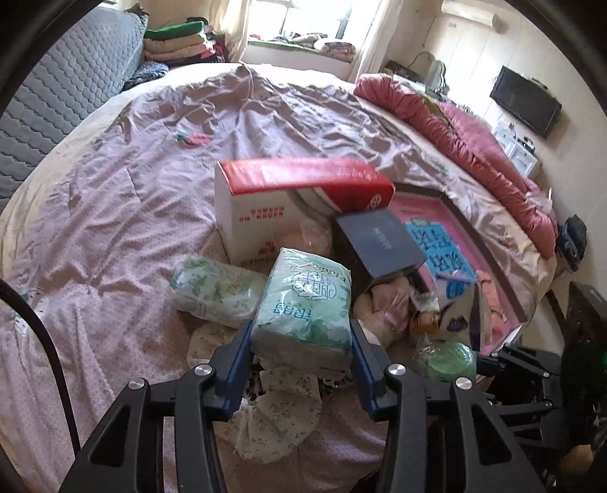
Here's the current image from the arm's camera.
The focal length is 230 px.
Tell me which of the point at (288,214) and the rumpled mauve bed at (159,197) sits nearer to the lens.
Options: the point at (288,214) | the rumpled mauve bed at (159,197)

the point at (288,214)

Tell me which of the point at (379,104) and the point at (196,223) sits nearer to the lens.
Options: the point at (196,223) | the point at (379,104)

the point at (196,223)

Tell me which of the point at (313,118) and the point at (348,266) sits nearer to the lens.
Options: the point at (348,266) | the point at (313,118)

the point at (348,266)

Tell me which of the point at (417,82) and the point at (153,236) sits nearer to the lens.
Options: the point at (417,82) | the point at (153,236)

the point at (153,236)

how far apart the rumpled mauve bed at (159,197) and the point at (313,118)
Options: 46.3 centimetres | 75.9 centimetres | 17.3 centimetres | 28.3 centimetres

46.3 centimetres

How far apart, point to point, are the point at (379,104) and the point at (417,82)?
Options: 343.4 centimetres | 744.0 centimetres | 233.3 centimetres | 505.4 centimetres

233.3 centimetres

How far does the point at (153,236) sit from the point at (196,223)?
Options: 8.2 centimetres | 5.0 centimetres

5.0 centimetres

